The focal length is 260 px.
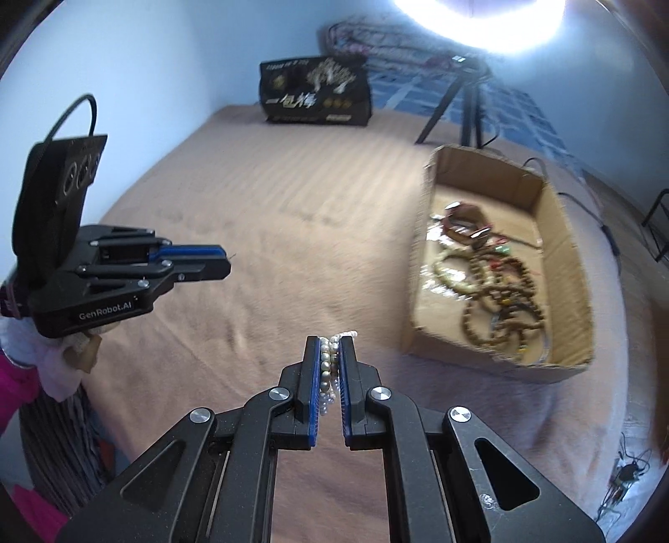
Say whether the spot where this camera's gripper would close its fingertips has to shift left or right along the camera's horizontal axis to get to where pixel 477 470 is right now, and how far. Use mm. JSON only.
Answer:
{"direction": "right", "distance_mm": 36}

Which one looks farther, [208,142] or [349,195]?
[208,142]

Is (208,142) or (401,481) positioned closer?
(401,481)

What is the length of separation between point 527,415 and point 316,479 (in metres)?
0.192

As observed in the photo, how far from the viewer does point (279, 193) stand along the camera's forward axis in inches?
13.66

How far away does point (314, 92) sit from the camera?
42.1 cm

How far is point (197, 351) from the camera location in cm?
22.8

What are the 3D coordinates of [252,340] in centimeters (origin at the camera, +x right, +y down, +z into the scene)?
(-7.1, 5.9, 22.9)

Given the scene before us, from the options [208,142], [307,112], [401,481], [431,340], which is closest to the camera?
[401,481]

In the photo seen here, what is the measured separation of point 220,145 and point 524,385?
0.647 metres

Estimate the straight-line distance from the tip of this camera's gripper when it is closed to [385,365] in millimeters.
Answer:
96

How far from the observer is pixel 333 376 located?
0.115 meters

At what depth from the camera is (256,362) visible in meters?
0.218

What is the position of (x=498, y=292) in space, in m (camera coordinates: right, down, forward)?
(0.160, 0.014, 0.205)

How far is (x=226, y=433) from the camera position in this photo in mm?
64

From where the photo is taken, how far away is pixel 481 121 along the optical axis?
32.9 centimetres

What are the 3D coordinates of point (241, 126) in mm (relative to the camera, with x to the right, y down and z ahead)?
(-214, -370, 525)

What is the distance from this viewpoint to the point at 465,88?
0.862 ft

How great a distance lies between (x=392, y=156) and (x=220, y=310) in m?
0.341

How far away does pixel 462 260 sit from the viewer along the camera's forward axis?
0.809 feet

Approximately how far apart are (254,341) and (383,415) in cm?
17.9

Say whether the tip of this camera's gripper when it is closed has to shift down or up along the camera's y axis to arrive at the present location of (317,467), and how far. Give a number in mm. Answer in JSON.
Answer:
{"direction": "down", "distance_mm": 113}

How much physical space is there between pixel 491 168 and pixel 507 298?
18.5cm

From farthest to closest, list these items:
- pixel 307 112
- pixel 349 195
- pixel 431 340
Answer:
pixel 307 112 → pixel 349 195 → pixel 431 340

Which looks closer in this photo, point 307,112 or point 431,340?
point 431,340

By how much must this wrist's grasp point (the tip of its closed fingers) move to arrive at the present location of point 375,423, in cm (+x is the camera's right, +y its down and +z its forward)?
(1.3, 0.9, -5.8)

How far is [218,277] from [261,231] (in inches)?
5.68
